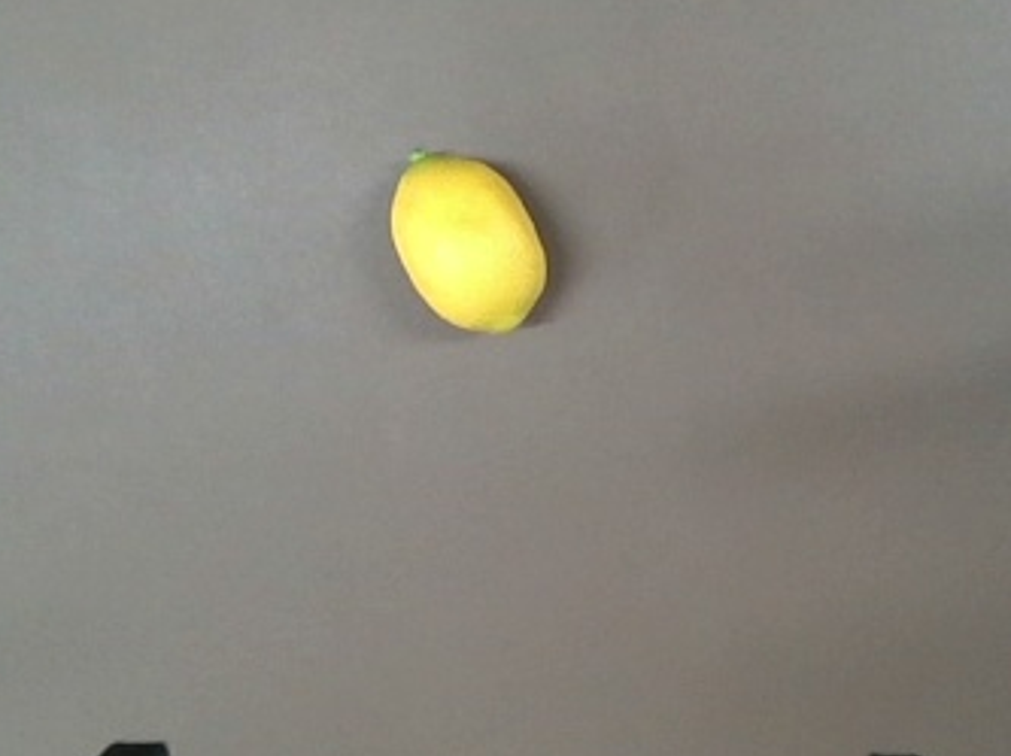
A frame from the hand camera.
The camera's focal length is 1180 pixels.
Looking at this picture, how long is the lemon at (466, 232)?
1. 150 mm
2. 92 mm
2
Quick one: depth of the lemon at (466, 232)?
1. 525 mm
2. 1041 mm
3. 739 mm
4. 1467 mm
1
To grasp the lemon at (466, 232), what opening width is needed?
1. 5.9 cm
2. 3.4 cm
1
